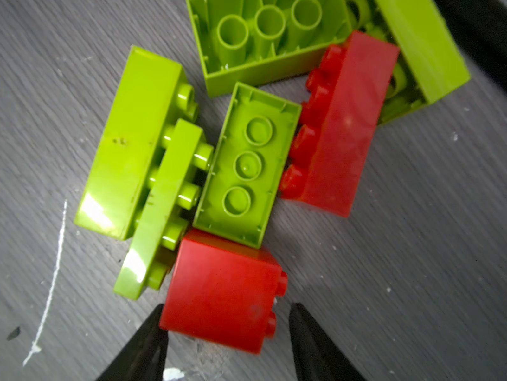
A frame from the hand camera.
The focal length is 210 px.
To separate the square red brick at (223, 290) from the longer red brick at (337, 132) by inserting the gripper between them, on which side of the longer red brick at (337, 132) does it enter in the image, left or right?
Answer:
left
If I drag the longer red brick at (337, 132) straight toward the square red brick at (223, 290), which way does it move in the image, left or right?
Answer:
left
